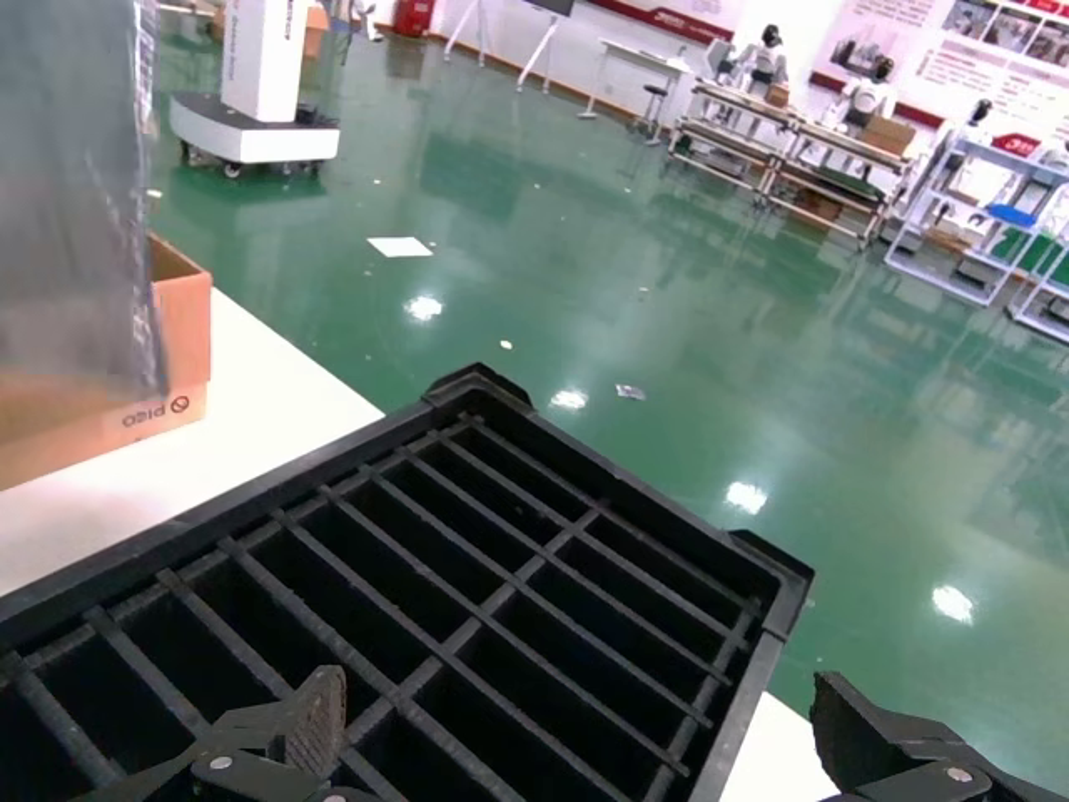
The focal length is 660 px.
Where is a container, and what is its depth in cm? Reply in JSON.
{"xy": [503, 553], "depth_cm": 48.2}
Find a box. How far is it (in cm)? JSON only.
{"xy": [176, 326], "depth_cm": 58.1}
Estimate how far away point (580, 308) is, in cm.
293.2
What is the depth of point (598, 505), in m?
0.535
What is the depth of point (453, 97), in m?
5.628
